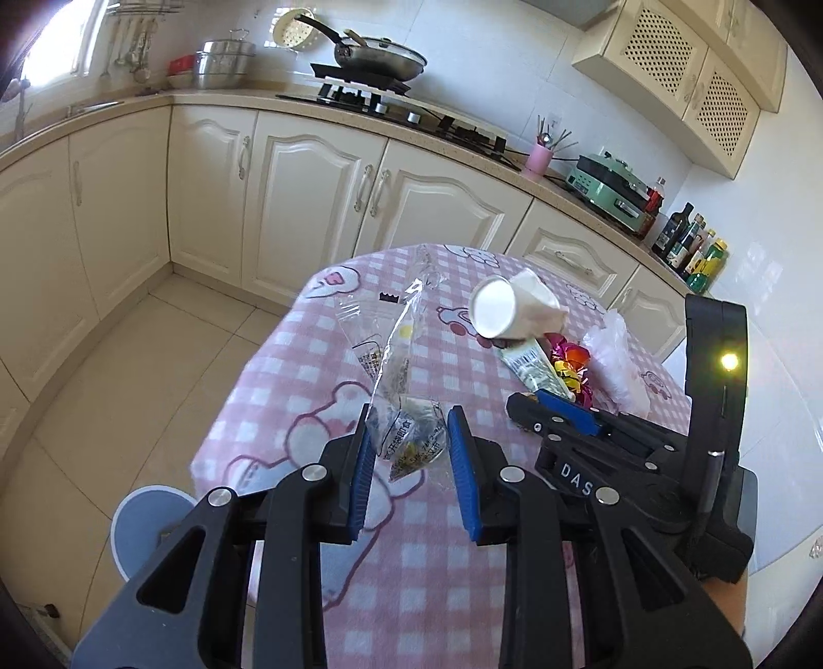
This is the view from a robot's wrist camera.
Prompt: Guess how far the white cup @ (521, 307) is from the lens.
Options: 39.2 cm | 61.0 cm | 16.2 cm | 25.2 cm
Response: 25.2 cm

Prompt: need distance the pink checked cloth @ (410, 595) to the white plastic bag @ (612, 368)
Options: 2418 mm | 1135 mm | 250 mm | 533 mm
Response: 250 mm

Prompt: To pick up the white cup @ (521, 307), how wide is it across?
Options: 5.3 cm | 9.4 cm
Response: 5.3 cm

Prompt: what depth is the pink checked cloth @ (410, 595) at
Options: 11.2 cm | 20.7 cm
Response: 11.2 cm

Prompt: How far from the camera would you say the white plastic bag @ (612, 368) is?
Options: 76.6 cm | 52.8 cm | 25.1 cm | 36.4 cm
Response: 25.1 cm

